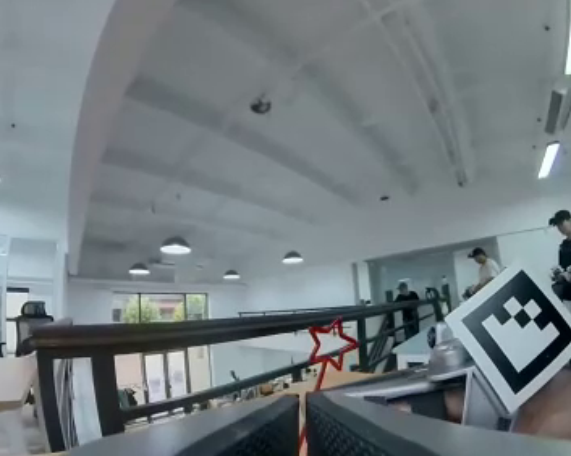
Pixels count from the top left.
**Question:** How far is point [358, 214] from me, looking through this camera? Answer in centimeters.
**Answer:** 649.7 centimeters.

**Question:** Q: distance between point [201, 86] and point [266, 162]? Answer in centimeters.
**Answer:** 196.6 centimeters.

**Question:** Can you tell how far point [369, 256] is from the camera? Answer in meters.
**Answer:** 6.077 meters.

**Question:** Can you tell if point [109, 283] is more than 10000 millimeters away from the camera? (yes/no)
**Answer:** No.

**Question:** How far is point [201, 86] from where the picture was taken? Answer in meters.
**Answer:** 3.008 meters.

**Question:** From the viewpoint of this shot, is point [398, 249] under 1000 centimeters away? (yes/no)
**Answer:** Yes.

